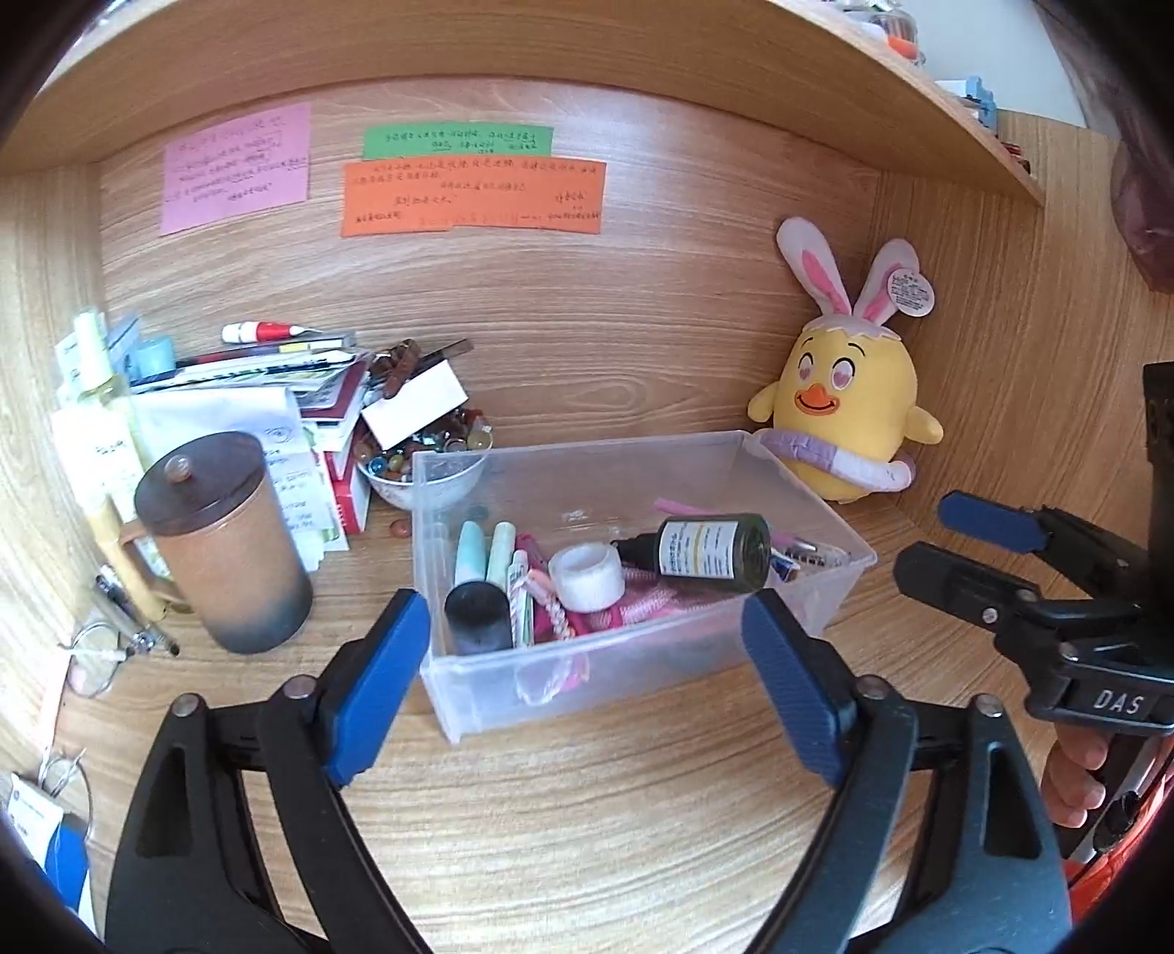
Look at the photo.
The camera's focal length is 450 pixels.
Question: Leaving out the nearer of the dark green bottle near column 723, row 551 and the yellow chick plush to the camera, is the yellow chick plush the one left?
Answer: yes

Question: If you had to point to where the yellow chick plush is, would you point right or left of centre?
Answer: right

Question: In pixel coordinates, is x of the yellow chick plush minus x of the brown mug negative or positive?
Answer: positive

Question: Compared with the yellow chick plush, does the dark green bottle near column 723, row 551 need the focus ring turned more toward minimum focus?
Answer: yes

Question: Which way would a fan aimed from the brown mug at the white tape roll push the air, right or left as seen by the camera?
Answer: right

